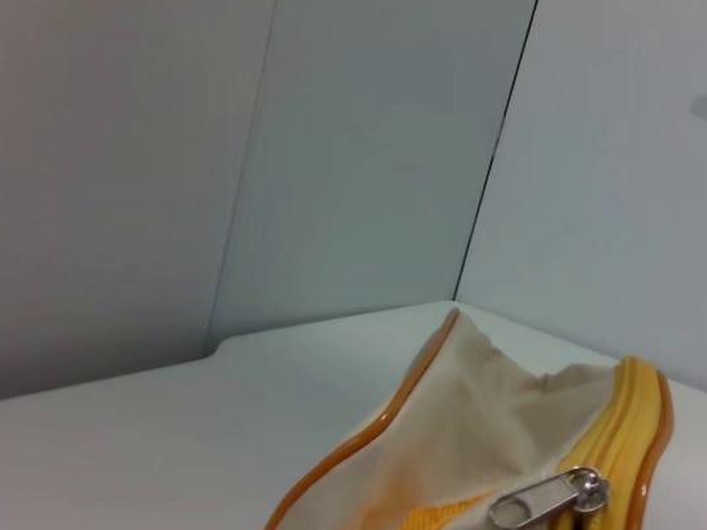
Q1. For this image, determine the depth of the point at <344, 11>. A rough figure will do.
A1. roughly 642 mm

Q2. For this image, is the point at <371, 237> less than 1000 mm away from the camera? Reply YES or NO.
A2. YES

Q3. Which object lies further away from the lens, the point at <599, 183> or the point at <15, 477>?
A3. the point at <599, 183>

